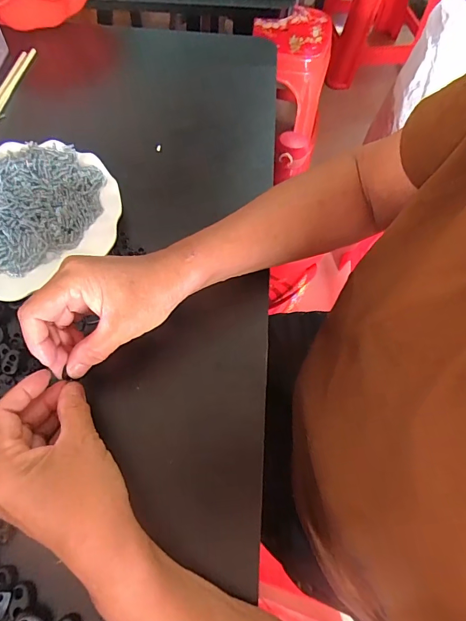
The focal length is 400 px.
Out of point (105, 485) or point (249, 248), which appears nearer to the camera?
point (105, 485)

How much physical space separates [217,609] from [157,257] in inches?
8.97

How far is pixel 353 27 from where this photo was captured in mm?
1513

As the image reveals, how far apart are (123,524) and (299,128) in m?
1.322

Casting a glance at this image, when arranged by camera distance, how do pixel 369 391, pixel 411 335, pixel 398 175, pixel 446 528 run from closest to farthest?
pixel 446 528 → pixel 411 335 → pixel 369 391 → pixel 398 175

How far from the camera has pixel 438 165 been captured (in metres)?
0.284

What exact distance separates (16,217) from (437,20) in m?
0.797

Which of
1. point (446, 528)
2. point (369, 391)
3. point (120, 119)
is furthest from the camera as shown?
point (120, 119)

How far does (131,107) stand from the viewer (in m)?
0.531

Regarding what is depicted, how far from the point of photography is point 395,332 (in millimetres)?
282

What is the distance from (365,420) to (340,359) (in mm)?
76

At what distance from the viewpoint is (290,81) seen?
46.49 inches

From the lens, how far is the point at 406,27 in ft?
6.435

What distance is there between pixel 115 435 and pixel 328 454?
0.183m

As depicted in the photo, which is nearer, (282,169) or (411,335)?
(411,335)

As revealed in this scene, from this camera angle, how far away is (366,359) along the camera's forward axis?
31.1cm

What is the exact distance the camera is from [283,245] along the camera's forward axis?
0.350 metres

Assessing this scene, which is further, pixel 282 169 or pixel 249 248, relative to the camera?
pixel 282 169

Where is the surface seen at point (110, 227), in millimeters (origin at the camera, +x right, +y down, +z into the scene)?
(-117, -79, 369)

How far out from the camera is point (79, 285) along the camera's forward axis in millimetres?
267

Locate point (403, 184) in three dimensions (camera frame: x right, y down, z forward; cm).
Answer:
(13.4, -10.1, 32.6)

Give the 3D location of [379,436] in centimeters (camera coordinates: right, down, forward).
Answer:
(9.4, 8.1, 27.1)

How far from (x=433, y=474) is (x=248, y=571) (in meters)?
0.161
